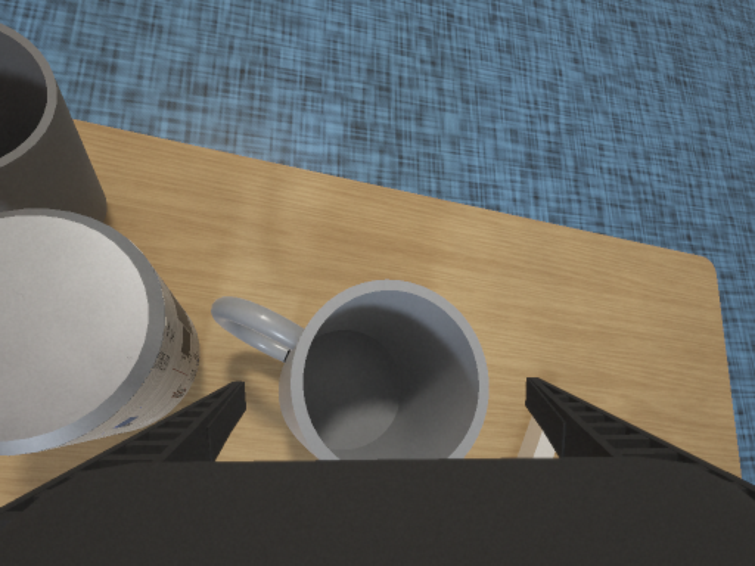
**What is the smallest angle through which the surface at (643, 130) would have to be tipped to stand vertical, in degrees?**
90°

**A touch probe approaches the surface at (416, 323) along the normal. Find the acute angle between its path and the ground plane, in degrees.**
0°

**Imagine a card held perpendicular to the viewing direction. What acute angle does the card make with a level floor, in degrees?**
21°

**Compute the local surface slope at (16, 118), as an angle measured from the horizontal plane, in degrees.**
84°

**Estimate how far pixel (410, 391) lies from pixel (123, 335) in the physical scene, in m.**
0.153 m

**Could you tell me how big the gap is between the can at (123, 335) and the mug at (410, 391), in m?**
0.011 m

